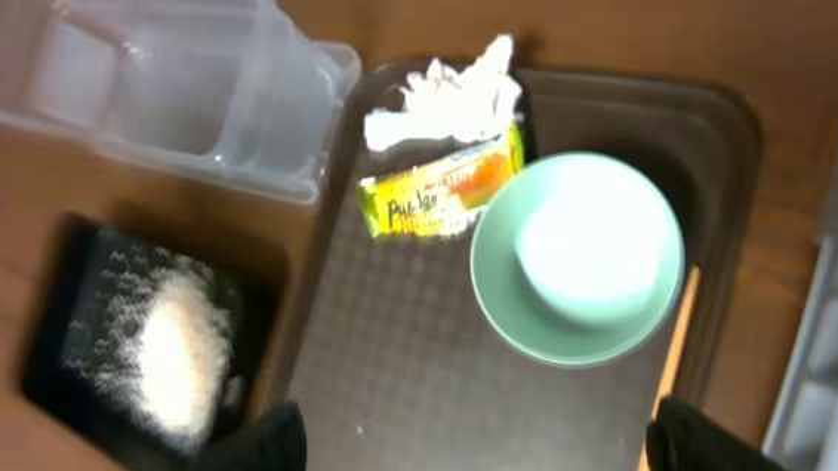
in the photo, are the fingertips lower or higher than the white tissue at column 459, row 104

The fingertips are lower in the photo.

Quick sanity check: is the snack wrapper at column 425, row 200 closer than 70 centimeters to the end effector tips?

yep

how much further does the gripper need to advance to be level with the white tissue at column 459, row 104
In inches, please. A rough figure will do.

I'd say 12 inches.

